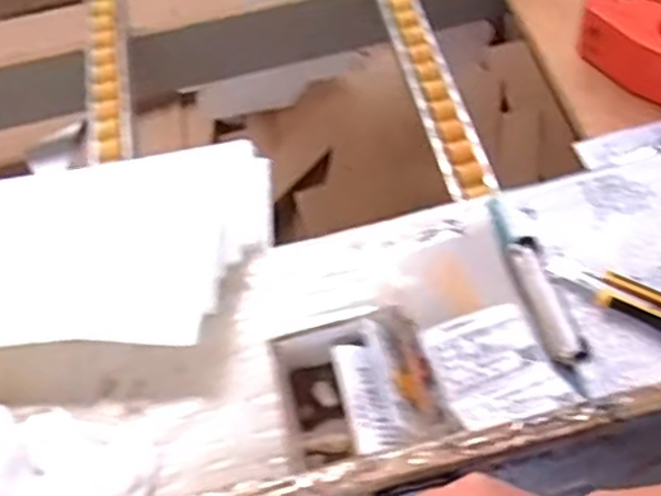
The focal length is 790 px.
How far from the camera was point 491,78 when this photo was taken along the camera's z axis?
4.942ft

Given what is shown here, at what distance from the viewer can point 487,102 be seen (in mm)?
1540

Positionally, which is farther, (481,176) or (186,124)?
(186,124)

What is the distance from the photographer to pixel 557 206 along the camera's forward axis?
2.207 feet

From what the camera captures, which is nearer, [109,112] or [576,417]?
[576,417]

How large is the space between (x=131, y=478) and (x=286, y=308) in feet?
0.586

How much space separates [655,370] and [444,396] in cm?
15.8

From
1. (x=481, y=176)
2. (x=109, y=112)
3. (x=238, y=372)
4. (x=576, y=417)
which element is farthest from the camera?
(x=109, y=112)

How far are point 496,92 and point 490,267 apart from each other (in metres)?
0.959

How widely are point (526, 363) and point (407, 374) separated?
3.97 inches

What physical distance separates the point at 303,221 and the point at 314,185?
2.88 inches

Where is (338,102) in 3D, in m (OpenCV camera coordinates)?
(0.017, -0.291, 1.581)

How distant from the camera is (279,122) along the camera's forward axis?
5.204 feet

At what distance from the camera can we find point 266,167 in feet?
2.536

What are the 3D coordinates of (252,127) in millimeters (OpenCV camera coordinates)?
(-155, -239, 1586)

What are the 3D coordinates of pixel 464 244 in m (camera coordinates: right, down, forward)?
(0.108, -0.003, 0.632)

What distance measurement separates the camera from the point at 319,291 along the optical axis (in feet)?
2.185

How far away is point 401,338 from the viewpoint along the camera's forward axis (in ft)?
2.004

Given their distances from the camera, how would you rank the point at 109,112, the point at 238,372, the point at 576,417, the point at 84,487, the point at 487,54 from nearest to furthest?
the point at 576,417
the point at 84,487
the point at 238,372
the point at 109,112
the point at 487,54

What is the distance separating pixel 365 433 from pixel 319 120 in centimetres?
112.3

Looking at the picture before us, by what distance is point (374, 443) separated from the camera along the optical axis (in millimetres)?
527

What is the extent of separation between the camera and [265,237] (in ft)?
2.320
